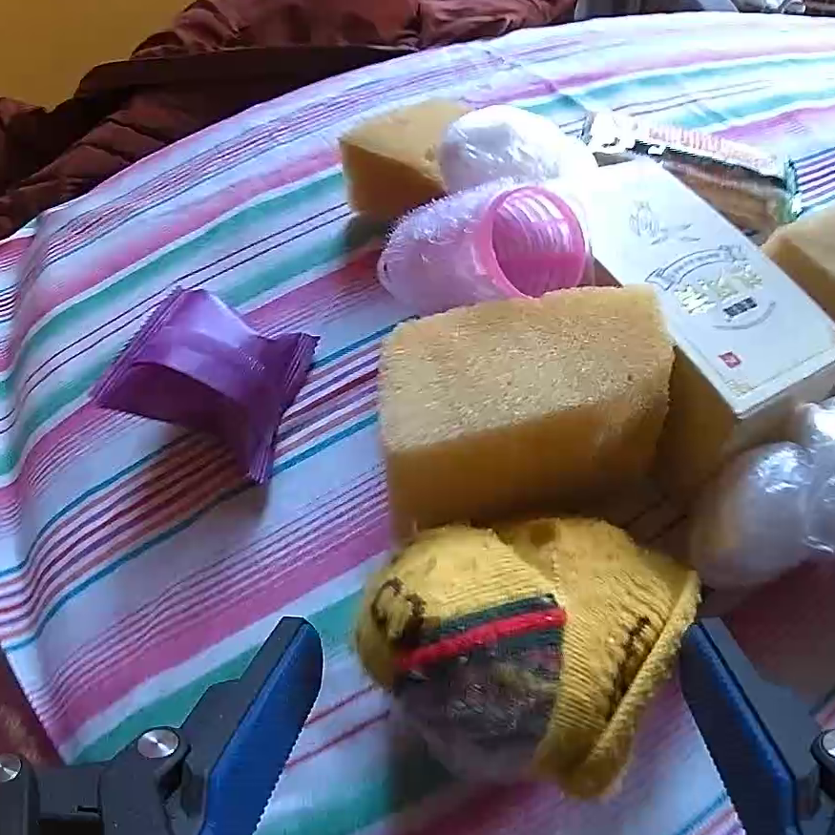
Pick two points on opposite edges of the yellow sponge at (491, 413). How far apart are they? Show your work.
True size ≈ 6.4 cm
Edges: (381, 433), (669, 383)
Apparent size = √((669 − 381)² + (433 − 383)²) = 292 px
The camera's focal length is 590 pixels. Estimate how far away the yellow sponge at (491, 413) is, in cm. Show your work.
Distance = focal length × true size ÷ apparent size = 590 × 6.4 ÷ 292 = 12.9 cm
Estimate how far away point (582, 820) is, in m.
0.126
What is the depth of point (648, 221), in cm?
15.6
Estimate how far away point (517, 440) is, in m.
0.120
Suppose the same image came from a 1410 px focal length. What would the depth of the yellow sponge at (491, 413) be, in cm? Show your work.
Distance = focal length × true size ÷ apparent size = 1410 × 6.4 ÷ 292 = 30.9 cm
